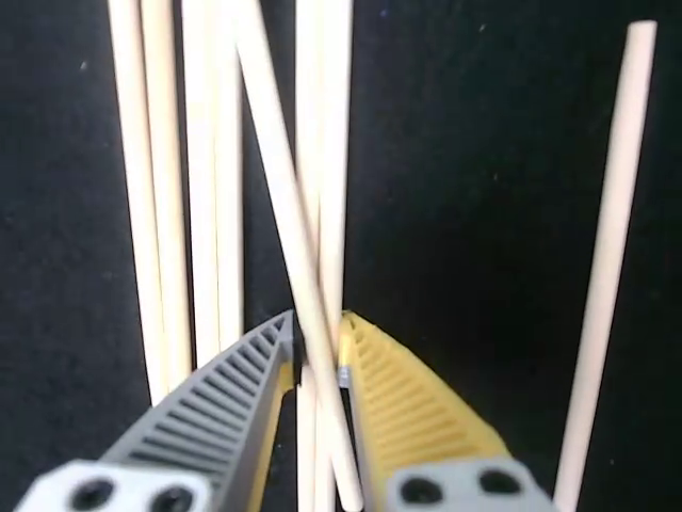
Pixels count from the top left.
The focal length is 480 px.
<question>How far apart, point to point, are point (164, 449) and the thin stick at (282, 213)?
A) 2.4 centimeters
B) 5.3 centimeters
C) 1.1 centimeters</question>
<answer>B</answer>
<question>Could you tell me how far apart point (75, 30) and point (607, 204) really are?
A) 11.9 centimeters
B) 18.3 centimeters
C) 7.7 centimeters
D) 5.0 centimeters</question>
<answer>A</answer>
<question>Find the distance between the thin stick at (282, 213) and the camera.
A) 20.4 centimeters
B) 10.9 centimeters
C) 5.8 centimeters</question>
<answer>B</answer>
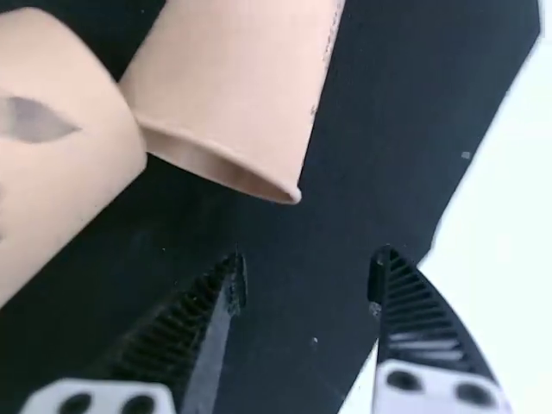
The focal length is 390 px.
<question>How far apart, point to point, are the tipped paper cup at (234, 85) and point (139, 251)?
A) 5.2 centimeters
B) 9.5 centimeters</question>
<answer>B</answer>
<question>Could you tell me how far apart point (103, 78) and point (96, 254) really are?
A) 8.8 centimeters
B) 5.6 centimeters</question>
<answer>A</answer>
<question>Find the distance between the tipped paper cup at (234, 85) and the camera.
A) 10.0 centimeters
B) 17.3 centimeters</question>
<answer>A</answer>
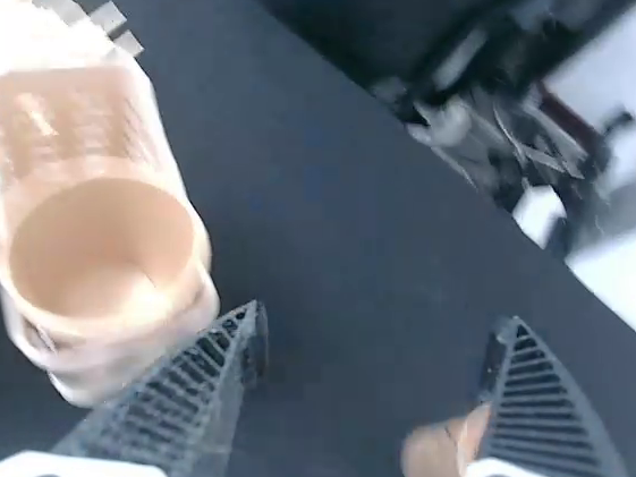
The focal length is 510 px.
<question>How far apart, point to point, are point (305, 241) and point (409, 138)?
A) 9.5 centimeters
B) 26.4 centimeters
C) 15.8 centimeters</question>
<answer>C</answer>
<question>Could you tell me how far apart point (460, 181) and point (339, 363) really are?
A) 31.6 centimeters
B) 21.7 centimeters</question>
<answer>B</answer>
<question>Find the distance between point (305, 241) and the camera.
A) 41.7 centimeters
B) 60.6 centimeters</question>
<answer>A</answer>
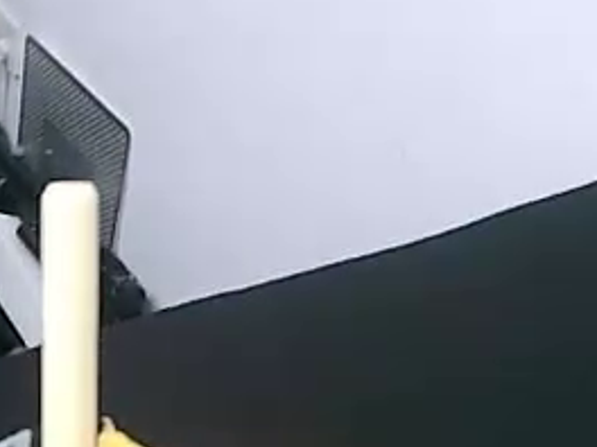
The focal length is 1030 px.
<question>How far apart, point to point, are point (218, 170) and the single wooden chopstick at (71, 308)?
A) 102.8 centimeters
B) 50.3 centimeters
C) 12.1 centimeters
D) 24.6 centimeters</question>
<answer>A</answer>
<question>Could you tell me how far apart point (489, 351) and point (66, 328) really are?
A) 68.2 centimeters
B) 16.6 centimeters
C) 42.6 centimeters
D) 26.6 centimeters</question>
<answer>C</answer>
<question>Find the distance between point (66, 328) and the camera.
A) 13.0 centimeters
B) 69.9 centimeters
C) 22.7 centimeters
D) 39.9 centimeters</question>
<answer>A</answer>
